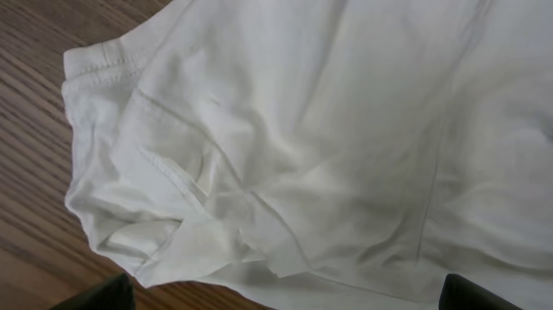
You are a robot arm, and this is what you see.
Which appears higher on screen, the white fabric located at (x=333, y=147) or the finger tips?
In the image, the white fabric located at (x=333, y=147) appears higher than the finger tips.

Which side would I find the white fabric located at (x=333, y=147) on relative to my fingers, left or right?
Right for the white fabric located at (x=333, y=147).

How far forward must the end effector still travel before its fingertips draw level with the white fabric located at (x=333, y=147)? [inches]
Looks like 3.8 inches.

